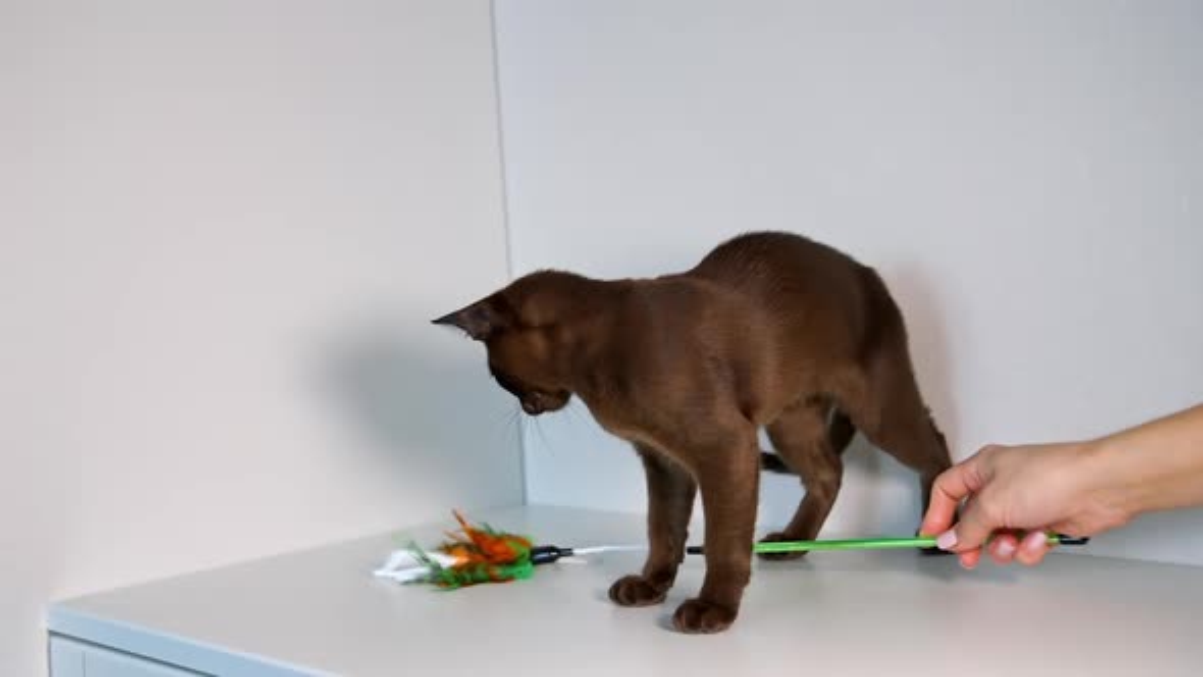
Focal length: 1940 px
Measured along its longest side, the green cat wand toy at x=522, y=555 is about 51cm.
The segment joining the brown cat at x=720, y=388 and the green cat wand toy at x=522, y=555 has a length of 24cm.
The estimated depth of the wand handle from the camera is 126cm.
